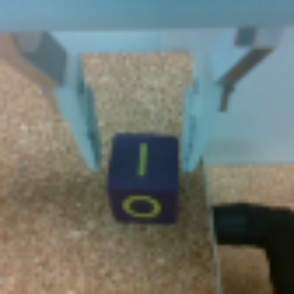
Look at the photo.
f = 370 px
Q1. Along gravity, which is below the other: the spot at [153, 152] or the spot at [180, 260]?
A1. spot at [180, 260]

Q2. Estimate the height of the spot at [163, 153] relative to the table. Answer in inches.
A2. 1.5

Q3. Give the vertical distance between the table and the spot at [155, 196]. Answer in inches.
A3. 1.2

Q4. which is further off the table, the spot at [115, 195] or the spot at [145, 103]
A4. spot at [115, 195]

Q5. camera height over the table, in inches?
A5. 7.4

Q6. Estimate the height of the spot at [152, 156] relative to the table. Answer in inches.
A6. 1.5

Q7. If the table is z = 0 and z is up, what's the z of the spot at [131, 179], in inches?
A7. 1.5

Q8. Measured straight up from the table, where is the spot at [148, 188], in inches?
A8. 1.5

